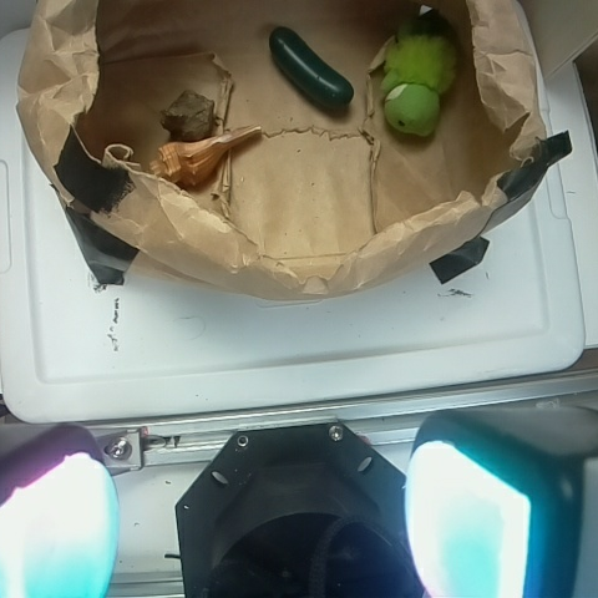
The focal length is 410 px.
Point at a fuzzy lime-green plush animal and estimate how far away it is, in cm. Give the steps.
Pixel: (420, 55)
Edges: (384, 67), (454, 77)
Size in pixels = sqrt((454 - 384)^2 + (77 - 67)^2) = 71 px
Physical size: about 4.5 cm
Distance = focal length * physical size / size in pixels = 410 * 4.5 / 71 = 26.0 cm
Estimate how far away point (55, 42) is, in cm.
18.2
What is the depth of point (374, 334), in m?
0.28
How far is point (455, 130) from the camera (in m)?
0.27
